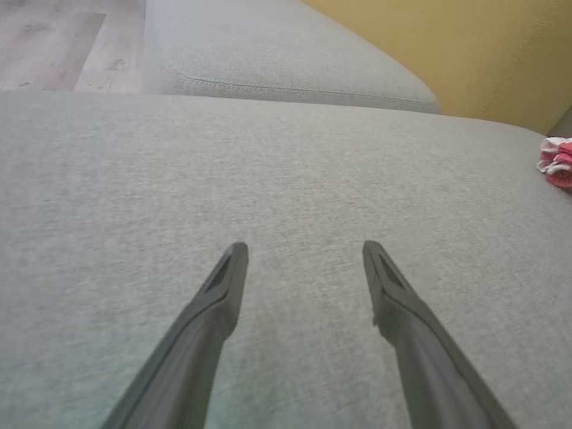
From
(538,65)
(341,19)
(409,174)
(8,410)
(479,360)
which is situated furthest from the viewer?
(341,19)

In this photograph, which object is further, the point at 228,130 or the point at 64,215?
the point at 228,130

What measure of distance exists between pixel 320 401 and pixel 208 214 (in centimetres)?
9.7

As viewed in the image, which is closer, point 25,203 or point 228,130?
point 25,203

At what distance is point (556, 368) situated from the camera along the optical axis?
4.71 inches

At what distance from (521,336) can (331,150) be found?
0.537 feet

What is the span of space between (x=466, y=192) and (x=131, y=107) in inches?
10.40

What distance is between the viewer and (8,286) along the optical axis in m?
0.107

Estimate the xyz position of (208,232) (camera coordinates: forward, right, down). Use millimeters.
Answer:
(141, -36, 9)

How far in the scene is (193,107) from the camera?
0.825 feet

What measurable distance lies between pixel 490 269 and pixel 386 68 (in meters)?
0.556

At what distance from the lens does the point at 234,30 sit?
1.744 ft

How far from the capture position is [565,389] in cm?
11.3

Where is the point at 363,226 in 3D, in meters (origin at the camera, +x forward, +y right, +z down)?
(0.162, 0.044, 0.007)

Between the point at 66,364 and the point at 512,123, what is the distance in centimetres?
81.5

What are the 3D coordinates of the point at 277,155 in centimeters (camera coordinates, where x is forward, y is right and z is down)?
(20.4, -0.5, -4.0)

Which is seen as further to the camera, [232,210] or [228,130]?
[228,130]

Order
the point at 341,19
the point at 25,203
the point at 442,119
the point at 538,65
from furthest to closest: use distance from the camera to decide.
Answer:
the point at 341,19 > the point at 538,65 > the point at 442,119 > the point at 25,203

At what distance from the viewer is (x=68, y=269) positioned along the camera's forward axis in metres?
0.116

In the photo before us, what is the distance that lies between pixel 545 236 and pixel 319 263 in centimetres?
17.8

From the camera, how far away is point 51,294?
0.354 feet

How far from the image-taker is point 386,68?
0.587m

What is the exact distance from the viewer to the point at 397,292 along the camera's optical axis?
3.07 inches
